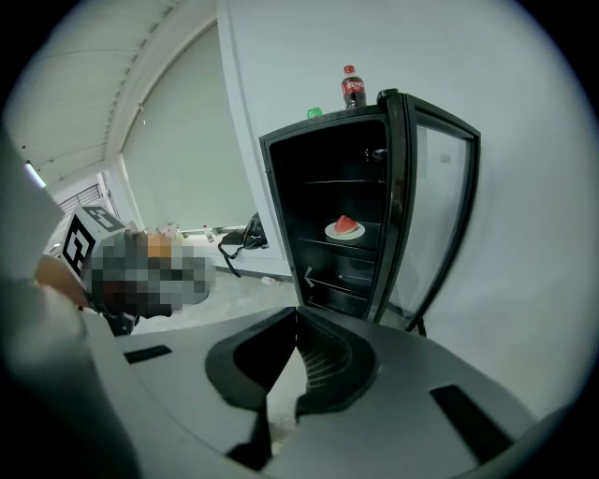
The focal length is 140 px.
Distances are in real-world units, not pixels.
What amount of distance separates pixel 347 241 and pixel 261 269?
3.418ft

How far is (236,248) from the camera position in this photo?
1330 millimetres

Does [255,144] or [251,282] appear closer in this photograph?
[255,144]

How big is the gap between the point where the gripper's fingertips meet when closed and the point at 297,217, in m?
0.462

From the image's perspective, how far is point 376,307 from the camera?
0.408 meters

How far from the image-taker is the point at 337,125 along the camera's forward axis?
0.915 ft

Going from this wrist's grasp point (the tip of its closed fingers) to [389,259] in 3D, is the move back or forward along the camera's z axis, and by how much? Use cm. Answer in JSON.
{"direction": "forward", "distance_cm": 21.5}

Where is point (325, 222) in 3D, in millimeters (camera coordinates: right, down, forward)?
(130, -72, 708)

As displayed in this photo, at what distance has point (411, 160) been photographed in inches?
8.40

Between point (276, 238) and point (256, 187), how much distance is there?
0.395 meters

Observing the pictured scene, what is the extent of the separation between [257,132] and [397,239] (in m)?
0.887

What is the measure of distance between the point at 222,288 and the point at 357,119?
5.395 ft

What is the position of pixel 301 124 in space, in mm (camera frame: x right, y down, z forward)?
(6, -295, 318)

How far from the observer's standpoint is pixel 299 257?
0.622 metres

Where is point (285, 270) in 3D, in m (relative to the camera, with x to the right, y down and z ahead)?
(-0.122, 0.309, 1.240)

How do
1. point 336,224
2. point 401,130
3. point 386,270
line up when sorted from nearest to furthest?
point 401,130
point 386,270
point 336,224

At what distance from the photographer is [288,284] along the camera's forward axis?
1288 millimetres

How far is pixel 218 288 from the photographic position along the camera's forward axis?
4.366 feet

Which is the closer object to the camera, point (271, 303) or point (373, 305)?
point (373, 305)

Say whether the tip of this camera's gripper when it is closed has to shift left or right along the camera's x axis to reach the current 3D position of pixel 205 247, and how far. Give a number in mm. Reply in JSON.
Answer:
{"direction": "left", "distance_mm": 1101}

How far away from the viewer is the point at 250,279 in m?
1.410

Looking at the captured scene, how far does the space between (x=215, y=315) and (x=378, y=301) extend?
128.0cm

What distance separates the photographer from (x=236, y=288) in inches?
51.77

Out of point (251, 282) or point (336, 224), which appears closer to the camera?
point (336, 224)

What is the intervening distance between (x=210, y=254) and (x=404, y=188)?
1833 mm

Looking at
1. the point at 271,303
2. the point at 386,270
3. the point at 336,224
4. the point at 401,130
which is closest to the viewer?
the point at 401,130

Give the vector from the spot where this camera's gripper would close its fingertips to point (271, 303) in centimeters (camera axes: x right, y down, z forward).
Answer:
(-22.9, 52.3, 102.6)
